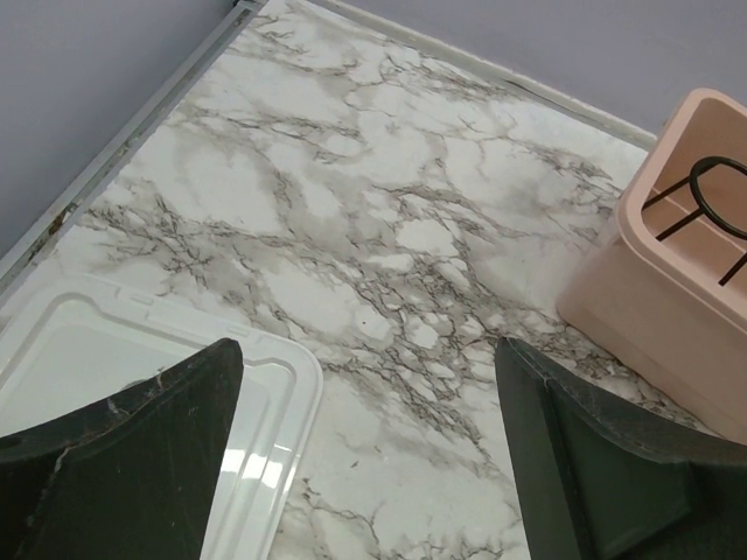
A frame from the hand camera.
Quick one: the lid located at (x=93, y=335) relative to the gripper fingertips, in inches, axes x right, y down, z forward?
(-7.9, 0.6, 7.8)
